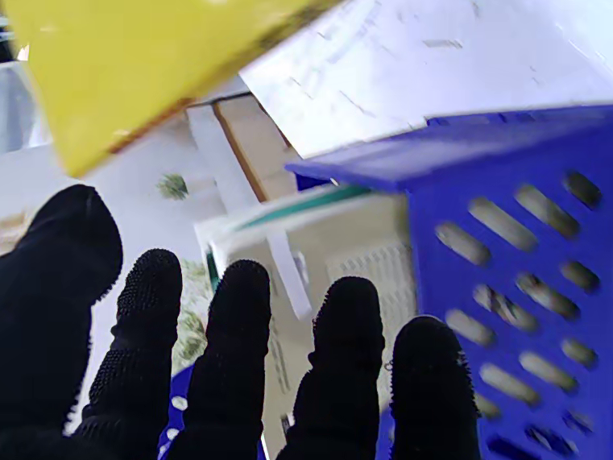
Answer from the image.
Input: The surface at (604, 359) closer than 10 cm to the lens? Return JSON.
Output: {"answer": false}
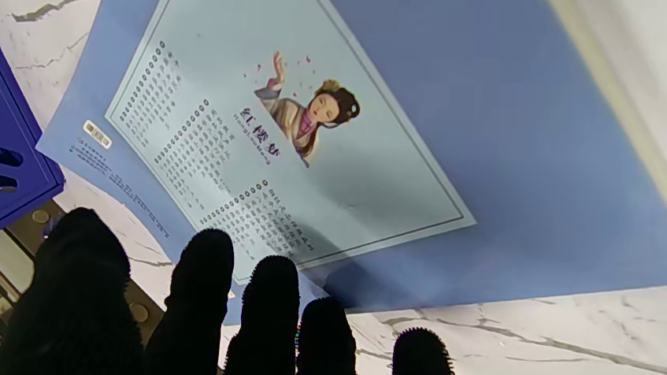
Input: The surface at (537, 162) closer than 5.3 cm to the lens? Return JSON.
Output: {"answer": false}
